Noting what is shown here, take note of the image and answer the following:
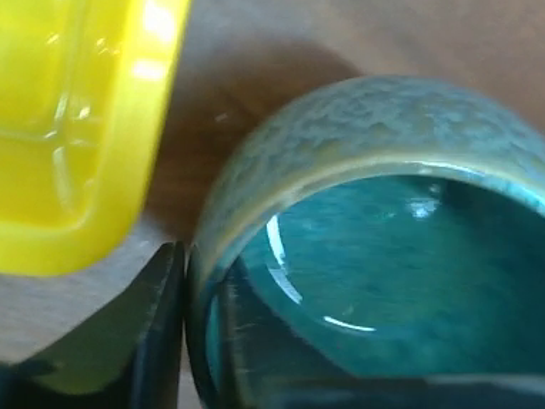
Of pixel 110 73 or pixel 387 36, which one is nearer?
pixel 110 73

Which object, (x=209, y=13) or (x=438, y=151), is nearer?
(x=438, y=151)

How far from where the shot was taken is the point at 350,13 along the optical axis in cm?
18.6

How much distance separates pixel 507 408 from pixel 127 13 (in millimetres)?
95

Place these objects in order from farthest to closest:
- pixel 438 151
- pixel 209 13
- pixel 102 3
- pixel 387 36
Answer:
pixel 387 36, pixel 209 13, pixel 102 3, pixel 438 151

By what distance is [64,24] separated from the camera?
0.496ft

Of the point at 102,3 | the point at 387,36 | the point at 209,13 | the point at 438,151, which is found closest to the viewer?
the point at 438,151

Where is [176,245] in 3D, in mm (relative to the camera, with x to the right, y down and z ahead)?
(-25, 11, 146)

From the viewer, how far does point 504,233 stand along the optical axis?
0.530 ft

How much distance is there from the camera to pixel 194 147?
18.2cm

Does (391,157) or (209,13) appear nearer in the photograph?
(391,157)

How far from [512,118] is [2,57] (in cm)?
13.3

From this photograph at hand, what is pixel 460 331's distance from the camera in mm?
167

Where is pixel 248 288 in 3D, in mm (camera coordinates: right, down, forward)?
(-5, 17, 113)

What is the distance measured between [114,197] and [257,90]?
83 millimetres

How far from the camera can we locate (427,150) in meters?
0.106

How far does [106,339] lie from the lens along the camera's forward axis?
85mm

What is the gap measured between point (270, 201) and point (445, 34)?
0.417 feet

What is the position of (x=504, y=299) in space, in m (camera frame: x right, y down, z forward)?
(0.064, 0.026, 0.160)

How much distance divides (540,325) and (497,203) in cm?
3.5

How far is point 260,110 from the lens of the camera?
0.186 m

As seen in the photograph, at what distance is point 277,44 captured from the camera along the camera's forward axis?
0.181 meters

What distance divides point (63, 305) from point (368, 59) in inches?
5.30
